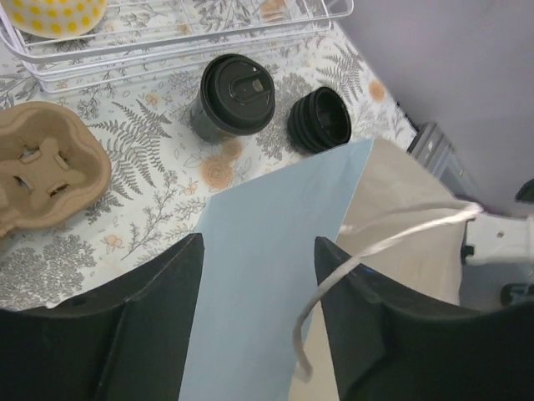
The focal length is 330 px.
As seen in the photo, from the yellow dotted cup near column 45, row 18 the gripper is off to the right.
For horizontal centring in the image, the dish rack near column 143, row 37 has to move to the right.
